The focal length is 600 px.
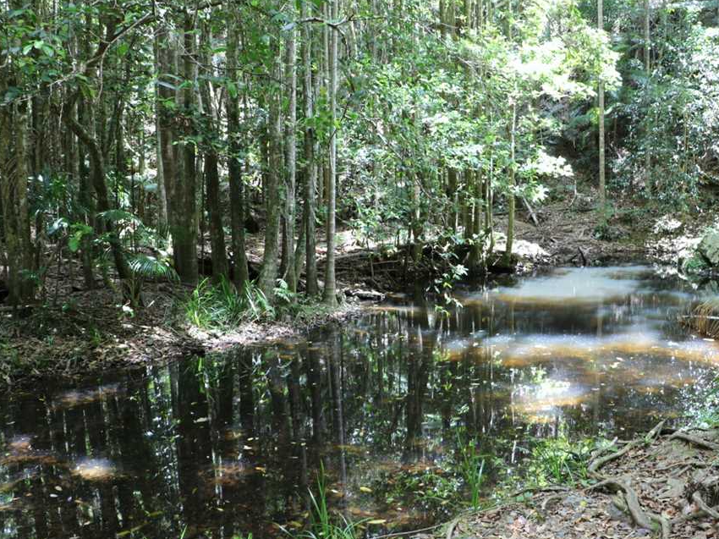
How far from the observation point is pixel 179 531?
4161mm

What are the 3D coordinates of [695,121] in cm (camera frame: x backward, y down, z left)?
(-2113, -518, -1176)

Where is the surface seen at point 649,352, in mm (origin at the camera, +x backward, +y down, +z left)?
(-8821, 1211, -4233)

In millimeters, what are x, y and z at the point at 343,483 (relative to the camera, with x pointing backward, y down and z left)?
(-4882, 1729, 133)

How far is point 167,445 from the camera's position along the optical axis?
18.7ft

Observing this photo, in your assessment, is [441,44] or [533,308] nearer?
[441,44]

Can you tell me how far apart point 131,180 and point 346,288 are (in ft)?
18.5

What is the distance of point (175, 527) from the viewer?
4215 mm

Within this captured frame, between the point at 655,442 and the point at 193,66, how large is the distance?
7915 mm

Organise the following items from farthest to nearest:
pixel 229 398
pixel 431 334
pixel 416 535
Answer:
1. pixel 431 334
2. pixel 229 398
3. pixel 416 535

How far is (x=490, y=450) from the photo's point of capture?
5.48 metres

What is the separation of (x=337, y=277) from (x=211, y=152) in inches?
208

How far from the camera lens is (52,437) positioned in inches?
236

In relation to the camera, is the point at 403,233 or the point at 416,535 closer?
the point at 416,535

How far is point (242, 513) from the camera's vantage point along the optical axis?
4.41 metres

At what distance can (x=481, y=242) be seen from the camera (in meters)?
16.6

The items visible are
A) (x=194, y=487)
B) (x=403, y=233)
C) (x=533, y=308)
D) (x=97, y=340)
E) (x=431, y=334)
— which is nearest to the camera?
(x=194, y=487)

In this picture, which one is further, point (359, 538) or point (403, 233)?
point (403, 233)

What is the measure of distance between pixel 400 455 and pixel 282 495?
122 centimetres

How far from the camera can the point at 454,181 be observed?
656 inches

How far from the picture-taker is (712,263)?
16.9m

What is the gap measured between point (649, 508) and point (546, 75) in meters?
11.1

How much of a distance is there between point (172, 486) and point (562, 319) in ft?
28.4
